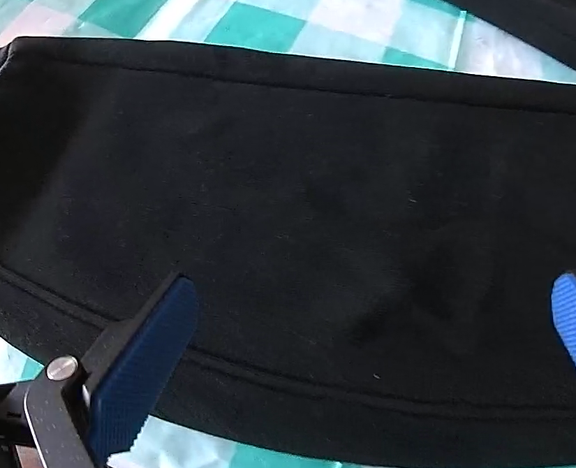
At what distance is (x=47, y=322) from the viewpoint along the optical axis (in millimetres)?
201

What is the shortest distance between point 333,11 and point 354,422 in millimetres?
283

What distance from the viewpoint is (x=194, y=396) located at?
19.2cm

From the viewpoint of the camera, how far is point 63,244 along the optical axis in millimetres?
216

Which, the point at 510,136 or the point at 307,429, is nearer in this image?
the point at 307,429

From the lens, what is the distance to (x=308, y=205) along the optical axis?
22.5 cm

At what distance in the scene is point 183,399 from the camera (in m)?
0.192

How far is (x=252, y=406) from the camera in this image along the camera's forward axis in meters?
0.191

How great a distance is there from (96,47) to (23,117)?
2.78 inches

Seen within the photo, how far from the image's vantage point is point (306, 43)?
0.288 m

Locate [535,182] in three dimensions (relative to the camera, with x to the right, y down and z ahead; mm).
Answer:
(149, -27, 230)

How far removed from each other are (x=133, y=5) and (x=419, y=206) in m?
0.272

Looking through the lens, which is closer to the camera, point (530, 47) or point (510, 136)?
point (510, 136)

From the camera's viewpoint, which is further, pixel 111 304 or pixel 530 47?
pixel 530 47

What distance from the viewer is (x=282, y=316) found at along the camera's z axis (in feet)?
0.671

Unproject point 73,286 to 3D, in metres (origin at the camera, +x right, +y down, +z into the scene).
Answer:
(-0.114, 0.032, 0.208)

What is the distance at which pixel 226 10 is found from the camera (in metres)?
0.301

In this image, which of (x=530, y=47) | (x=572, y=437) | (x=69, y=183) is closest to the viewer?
(x=572, y=437)

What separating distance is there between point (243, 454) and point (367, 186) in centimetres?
15.4

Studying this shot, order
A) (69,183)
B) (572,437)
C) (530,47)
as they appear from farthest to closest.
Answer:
(530,47), (69,183), (572,437)

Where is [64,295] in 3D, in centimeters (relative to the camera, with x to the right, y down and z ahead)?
(-11.9, 3.7, 20.6)

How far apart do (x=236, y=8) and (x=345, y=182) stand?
0.177 meters

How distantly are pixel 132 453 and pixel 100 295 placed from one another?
8.2 centimetres
